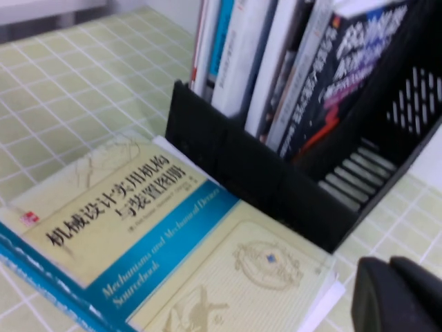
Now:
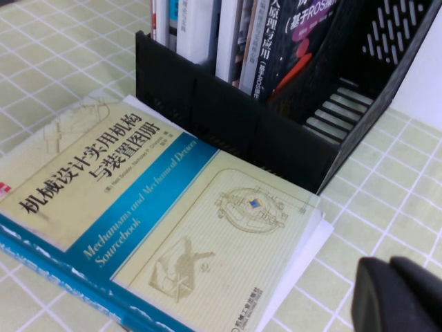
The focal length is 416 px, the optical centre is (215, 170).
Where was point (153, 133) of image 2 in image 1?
[179, 177]
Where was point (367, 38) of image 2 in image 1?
[392, 105]
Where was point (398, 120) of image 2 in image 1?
[414, 185]
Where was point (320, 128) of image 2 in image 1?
[339, 186]
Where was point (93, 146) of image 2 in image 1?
[121, 185]
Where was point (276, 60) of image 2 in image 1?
[306, 123]
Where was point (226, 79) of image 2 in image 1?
[255, 133]
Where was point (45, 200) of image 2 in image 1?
[71, 234]
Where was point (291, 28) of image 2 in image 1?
[324, 96]
